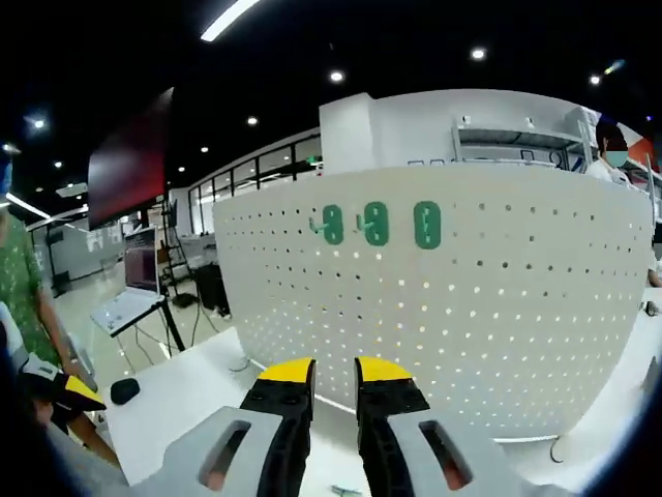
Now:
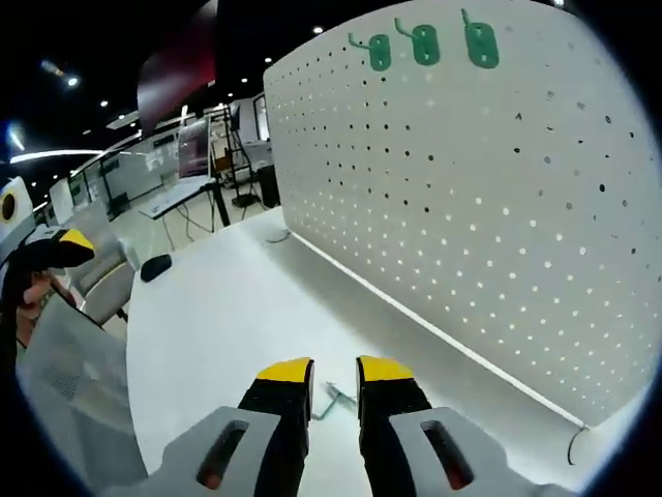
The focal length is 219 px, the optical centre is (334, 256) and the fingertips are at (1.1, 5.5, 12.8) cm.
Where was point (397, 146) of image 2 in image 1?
[351, 310]
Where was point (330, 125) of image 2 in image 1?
[285, 282]
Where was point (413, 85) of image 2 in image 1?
[364, 261]
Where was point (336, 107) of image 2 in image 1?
[290, 267]
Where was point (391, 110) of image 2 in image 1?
[344, 281]
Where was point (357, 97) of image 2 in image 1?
[311, 264]
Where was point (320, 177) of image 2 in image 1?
[278, 324]
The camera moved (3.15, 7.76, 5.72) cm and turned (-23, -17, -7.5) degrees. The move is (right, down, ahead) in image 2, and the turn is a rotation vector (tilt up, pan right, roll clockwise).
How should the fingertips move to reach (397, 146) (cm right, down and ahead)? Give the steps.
In image 1: (351, 310)
Lens distortion: too large to triangulate
Depth by eye ≈ 18.9 cm
Right of the camera ≈ 6.2 cm
Down from the camera ≈ -10.7 cm
Offset = (right, down, depth) - fingertips = (6.2, -10.7, 18.9) - (1.1, 5.5, 12.8) = (5.1, -16.2, 6.1) cm
Would closing now pinch that exact spot? no
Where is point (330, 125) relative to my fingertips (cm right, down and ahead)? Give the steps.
In image 1: (285, 282)
Lens distortion: too large to triangulate
Depth by eye ≈ 24.6 cm
Right of the camera ≈ -0.5 cm
Down from the camera ≈ -16.8 cm
Offset = (right, down, depth) - fingertips = (-0.5, -16.8, 24.6) - (1.1, 5.5, 12.8) = (-1.6, -22.3, 11.8) cm
Would closing now pinch that exact spot? no
